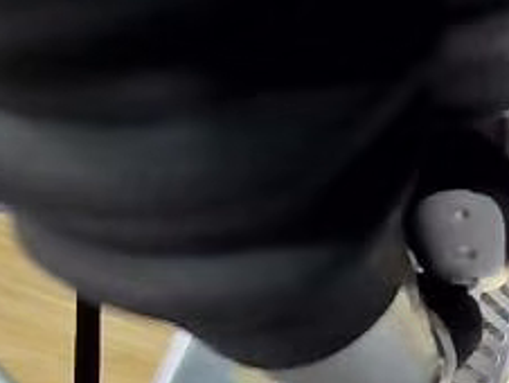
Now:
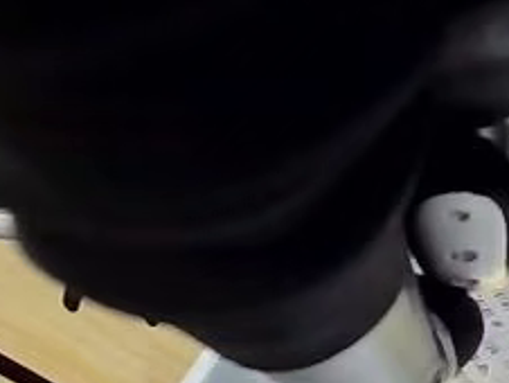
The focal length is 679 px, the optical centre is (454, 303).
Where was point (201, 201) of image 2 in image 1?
on the gripper
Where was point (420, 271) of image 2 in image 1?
on the gripper
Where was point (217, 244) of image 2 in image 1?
on the gripper
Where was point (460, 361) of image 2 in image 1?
on the gripper
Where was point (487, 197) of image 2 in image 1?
on the gripper
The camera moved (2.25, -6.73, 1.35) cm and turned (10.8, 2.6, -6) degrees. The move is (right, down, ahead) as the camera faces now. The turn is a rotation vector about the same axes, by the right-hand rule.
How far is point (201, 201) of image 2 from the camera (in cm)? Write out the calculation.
In image 1: it moves with the camera, so can't triangulate
Depth ~ 6.2 cm
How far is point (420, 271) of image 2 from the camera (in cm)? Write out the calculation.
In image 1: it moves with the camera, so can't triangulate
Depth ~ 10.4 cm
